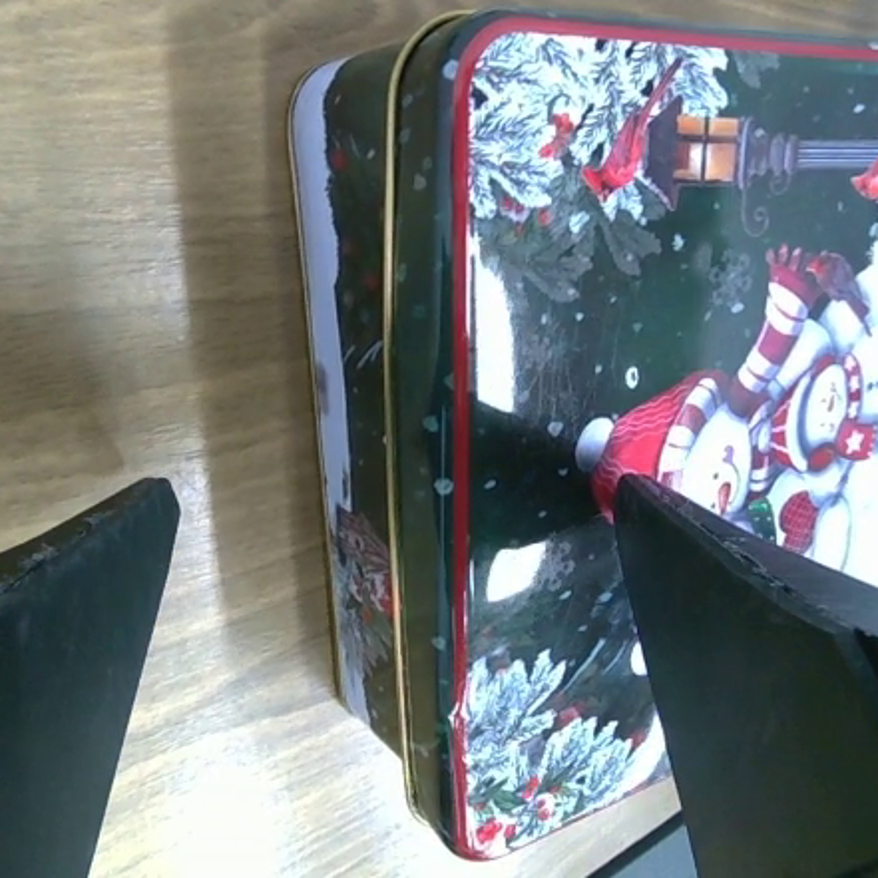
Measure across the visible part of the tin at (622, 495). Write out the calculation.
Real span: about 15.3 cm
Endpoints: (594, 810), (664, 27)
Span in the image = sqrt((664 - 594)^2 + (810 - 27)^2) = 786 px
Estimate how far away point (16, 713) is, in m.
0.090
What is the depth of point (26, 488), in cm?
15.3
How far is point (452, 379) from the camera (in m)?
0.121
